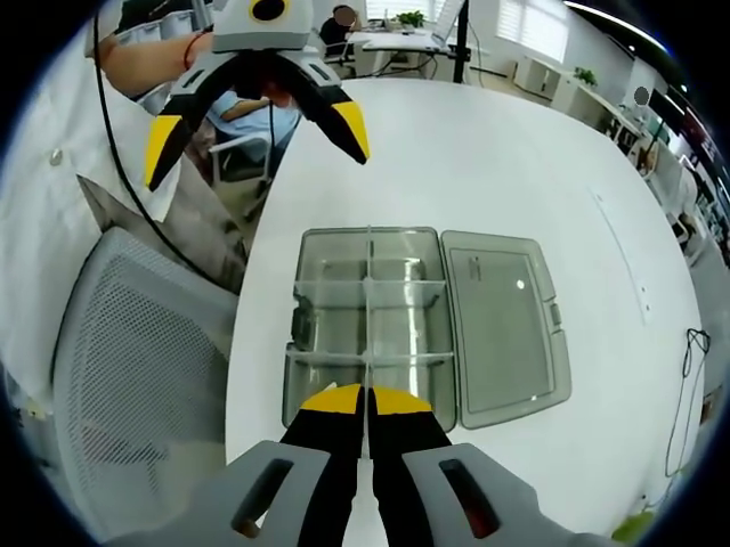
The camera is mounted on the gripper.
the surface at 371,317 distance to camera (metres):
0.213
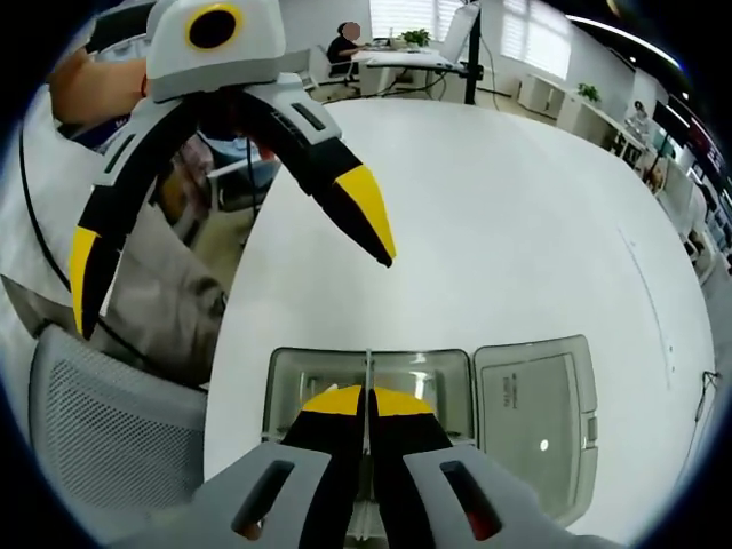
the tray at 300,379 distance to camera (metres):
0.165
